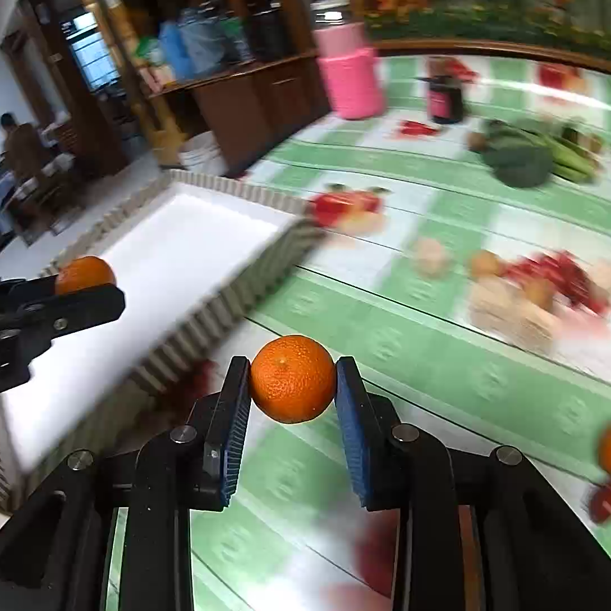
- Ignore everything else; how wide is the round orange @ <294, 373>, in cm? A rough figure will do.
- Probably around 3 cm.
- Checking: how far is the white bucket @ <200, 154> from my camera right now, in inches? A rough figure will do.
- Around 72 in.
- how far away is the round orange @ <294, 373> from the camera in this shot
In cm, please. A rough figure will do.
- 11 cm or so.
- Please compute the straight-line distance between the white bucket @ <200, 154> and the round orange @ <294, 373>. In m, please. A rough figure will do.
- That's roughly 1.95 m.
